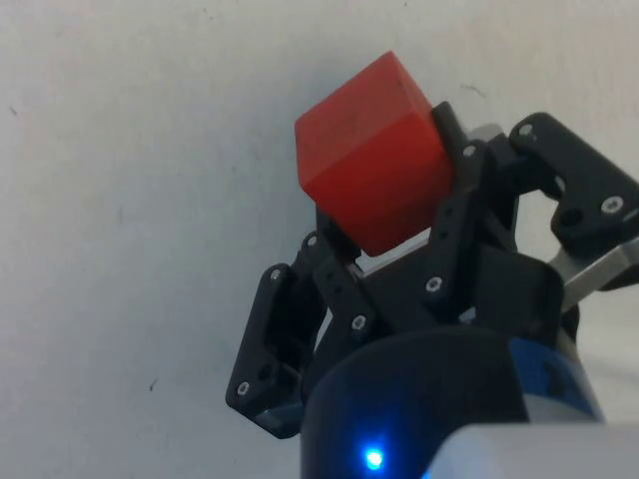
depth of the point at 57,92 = 33.7 cm
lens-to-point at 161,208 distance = 38.7 cm
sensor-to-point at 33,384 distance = 49.3 cm
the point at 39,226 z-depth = 39.3 cm
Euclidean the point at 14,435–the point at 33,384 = 7.9 cm
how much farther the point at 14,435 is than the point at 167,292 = 10.2 cm
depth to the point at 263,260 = 41.8 cm
